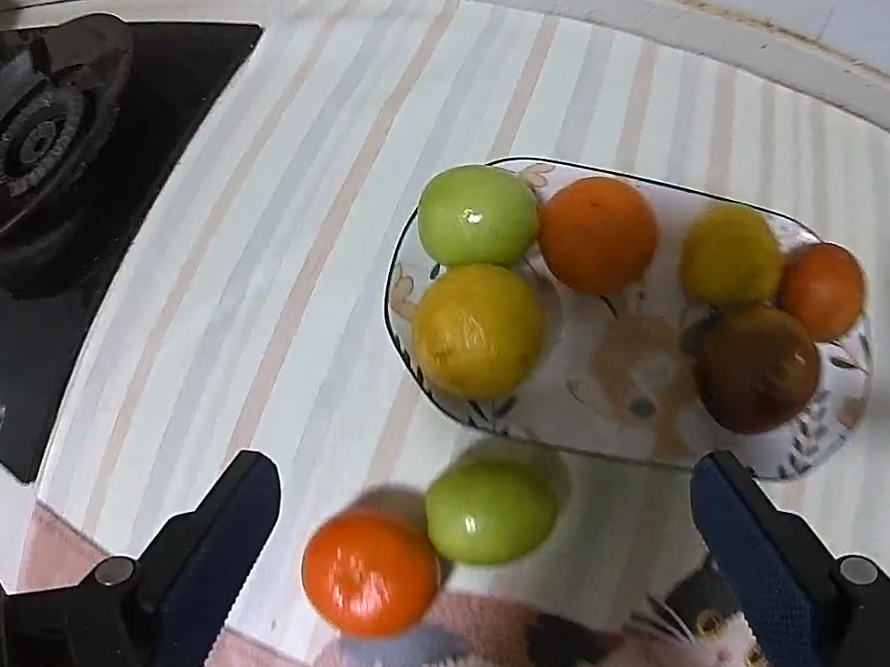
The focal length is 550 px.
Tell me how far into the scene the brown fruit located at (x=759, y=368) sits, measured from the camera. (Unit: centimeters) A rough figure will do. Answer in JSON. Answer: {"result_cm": 23}
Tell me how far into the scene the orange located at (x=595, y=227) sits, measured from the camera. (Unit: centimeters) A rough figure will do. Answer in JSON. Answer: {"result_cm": 26}
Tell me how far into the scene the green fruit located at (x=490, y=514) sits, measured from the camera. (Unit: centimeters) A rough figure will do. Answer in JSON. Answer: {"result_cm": 22}
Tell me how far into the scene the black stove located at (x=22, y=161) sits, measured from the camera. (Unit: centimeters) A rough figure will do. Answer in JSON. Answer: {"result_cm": 34}
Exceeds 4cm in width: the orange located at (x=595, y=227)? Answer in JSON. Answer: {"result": true}
